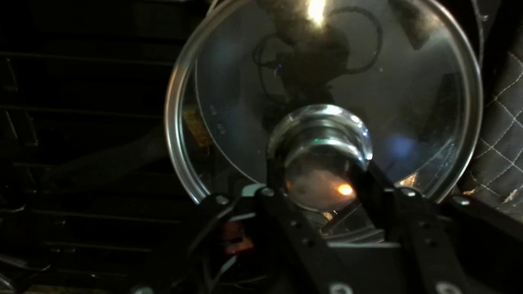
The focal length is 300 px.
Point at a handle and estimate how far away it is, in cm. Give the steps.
Pixel: (100, 168)
Opposite edges: (100, 151), (113, 181)
Apparent size = sqrt((113 - 100)**2 + (181 - 151)**2) = 33 px
Physical size ~ 2.7 cm
Depth = focal length * physical size / apparent size = 300 * 2.7 / 33 = 24.5 cm
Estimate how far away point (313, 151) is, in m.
0.15
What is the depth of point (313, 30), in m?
0.17
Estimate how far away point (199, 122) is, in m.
0.20
